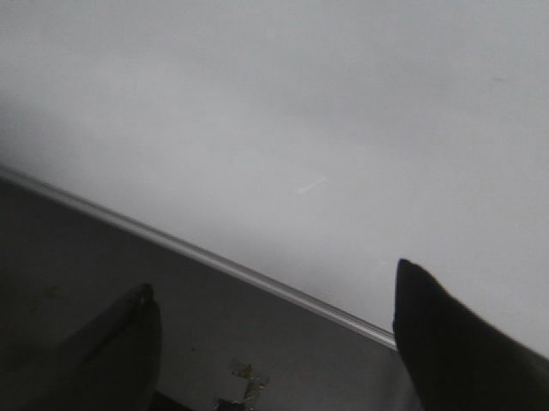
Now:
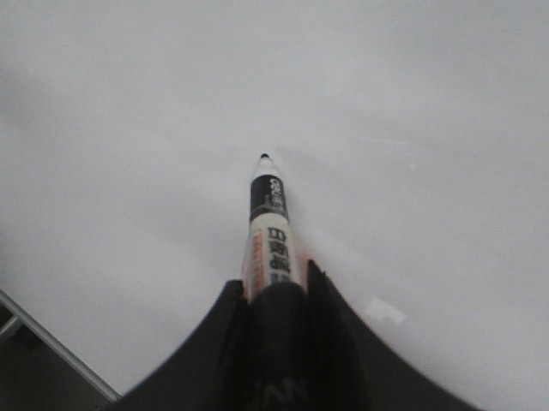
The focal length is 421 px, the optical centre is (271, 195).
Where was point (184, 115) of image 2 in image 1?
out of view
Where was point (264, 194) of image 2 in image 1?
out of view
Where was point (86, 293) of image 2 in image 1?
out of view
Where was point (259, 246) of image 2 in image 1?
out of view
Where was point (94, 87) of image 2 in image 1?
out of view
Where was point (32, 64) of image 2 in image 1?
out of view
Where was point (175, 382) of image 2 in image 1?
on the gripper
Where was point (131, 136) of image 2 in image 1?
out of view
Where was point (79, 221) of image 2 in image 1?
out of view
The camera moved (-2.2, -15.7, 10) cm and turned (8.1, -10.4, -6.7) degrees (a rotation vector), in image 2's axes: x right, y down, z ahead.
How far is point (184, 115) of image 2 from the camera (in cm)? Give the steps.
Same point in image 1: out of view, so can't triangulate
Estimated depth ≈ 24.7 cm
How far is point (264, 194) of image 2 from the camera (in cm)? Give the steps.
Same point in image 1: out of view, so can't triangulate
Estimated depth ≈ 18.2 cm
